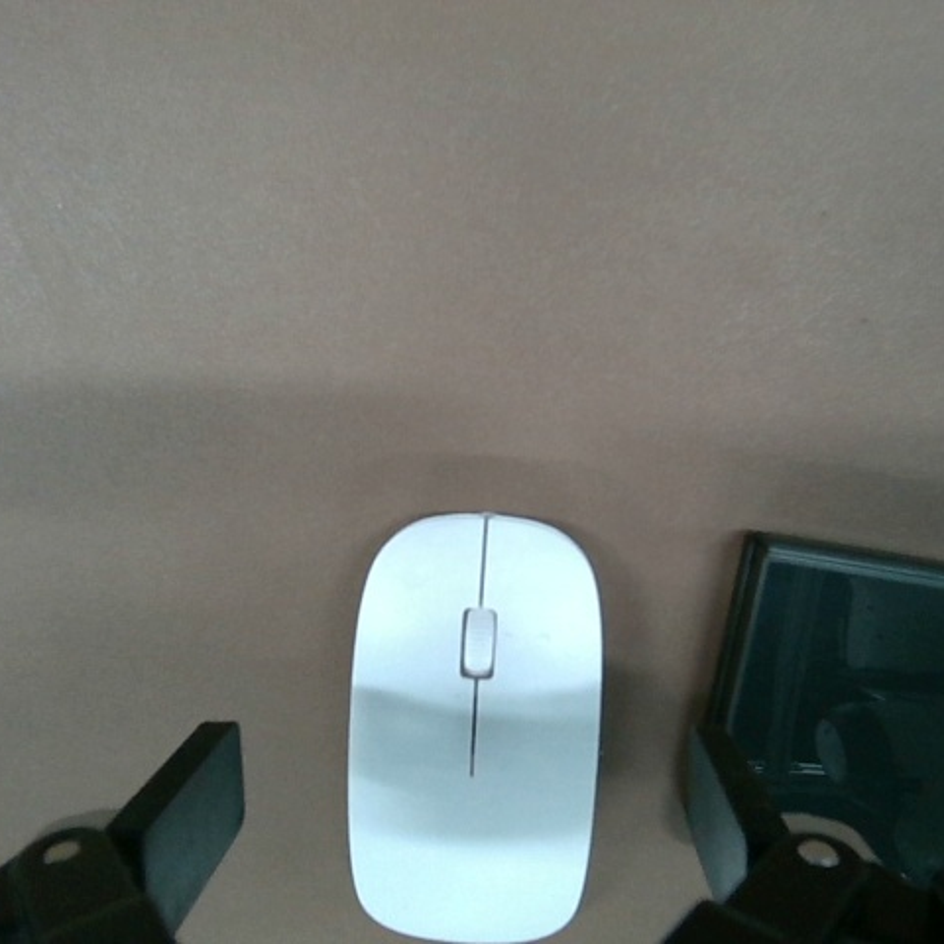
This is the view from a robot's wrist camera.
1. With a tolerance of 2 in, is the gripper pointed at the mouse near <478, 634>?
Yes.
